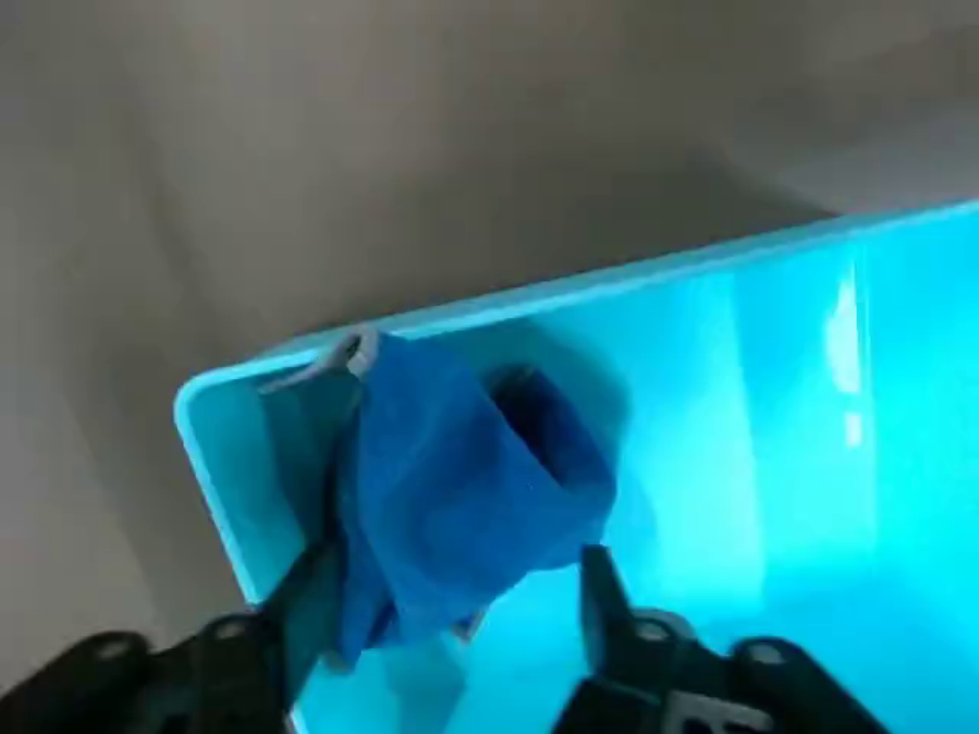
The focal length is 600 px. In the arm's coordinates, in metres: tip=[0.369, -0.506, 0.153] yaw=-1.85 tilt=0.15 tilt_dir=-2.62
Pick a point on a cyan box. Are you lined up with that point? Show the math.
Cyan box: at (857, 506)
Spot straight below the gripper: (455, 498)
Gap right in the image ≈ 0.232 m
Gap up in the image ≈ -0.069 m
Image right, in the arm's axes = (cos(yaw), sin(yaw)) = (cos(-1.85), sin(-1.85)) = (-0.276, -0.961)
Image up, in the arm's axes = (-sin(yaw), cos(yaw)) = (0.961, -0.276)
Move = gap right × image right + gap up × image up = 0.232 × (-0.276, -0.961) + (-0.069) × (0.961, -0.276) = (-0.130, -0.204) m
Target = tip + move = (0.369, -0.506) + (-0.130, -0.204) = (0.239, -0.710) m
Length of the move = √((-0.130)² + (-0.204)²) = 0.242 m
Lined up (within 0.02 m)? 0.242 ≥ 0.02, so no
